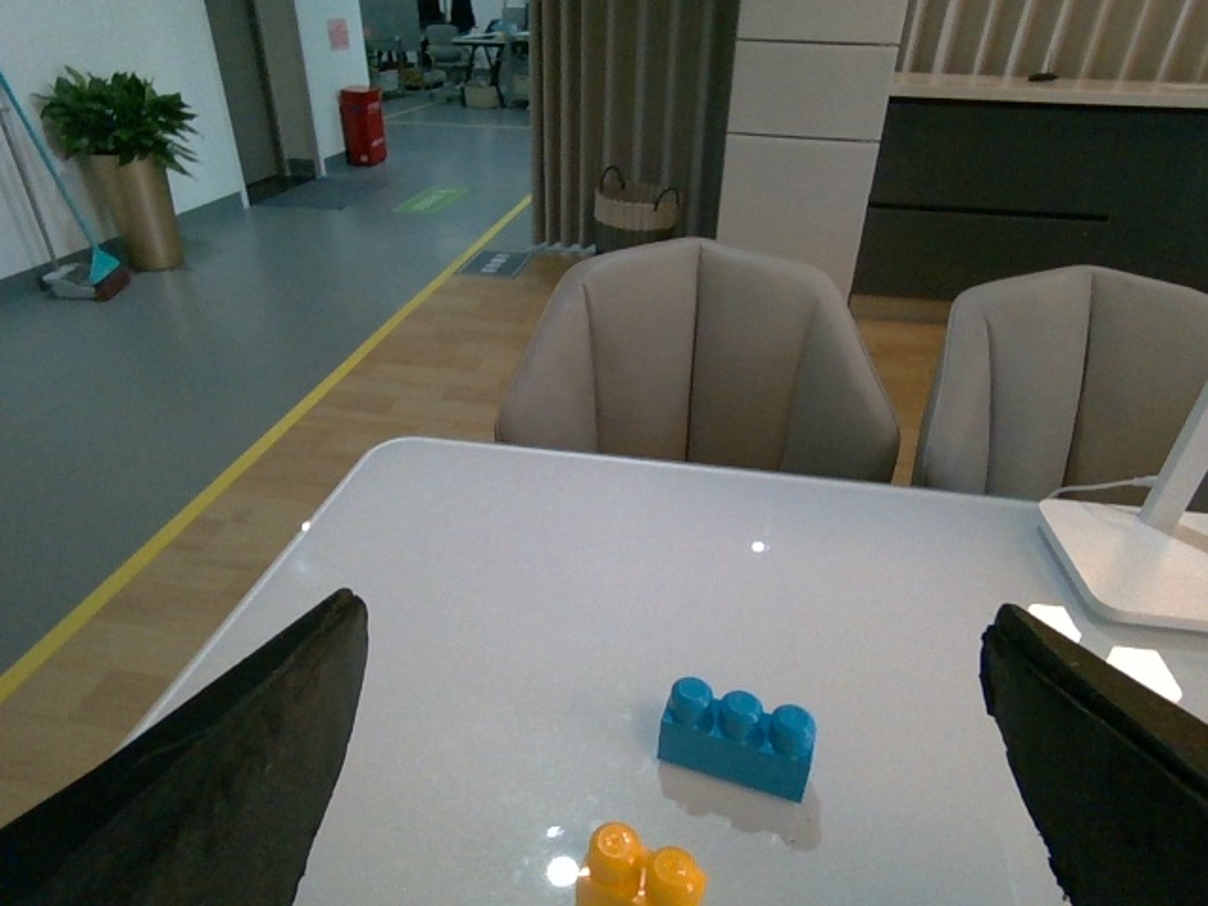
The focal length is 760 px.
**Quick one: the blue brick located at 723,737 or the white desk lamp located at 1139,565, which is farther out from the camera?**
The white desk lamp

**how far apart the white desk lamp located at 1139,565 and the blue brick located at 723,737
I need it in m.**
About 0.457 m

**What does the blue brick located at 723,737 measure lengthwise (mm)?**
About 90 mm

